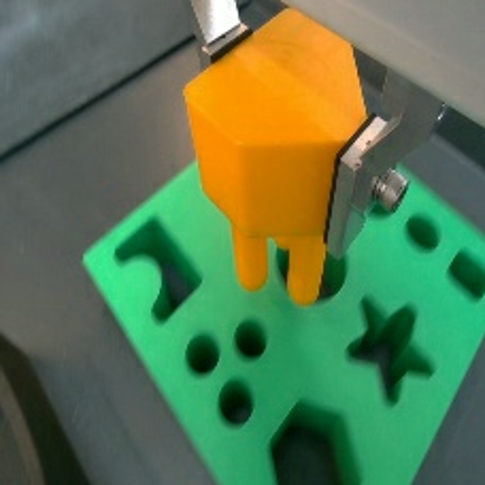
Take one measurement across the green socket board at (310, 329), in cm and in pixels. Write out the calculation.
Actual size ≈ 24.4 cm
Edges: (174, 415), (472, 229)
Size in pixels = √((472 - 174)² + (415 - 229)²) = 351 px
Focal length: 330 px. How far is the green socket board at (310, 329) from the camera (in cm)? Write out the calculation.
Distance from the camera = focal length · actual size / size in pixels = 330 · 24.4 / 351 = 22.9 cm
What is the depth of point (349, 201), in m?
0.111
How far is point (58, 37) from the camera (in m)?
0.364
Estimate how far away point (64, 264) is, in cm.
29.5
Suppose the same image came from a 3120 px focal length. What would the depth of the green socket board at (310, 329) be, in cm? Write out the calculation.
Distance from the camera = focal length · actual size / size in pixels = 3120 · 24.4 / 351 = 216.9 cm
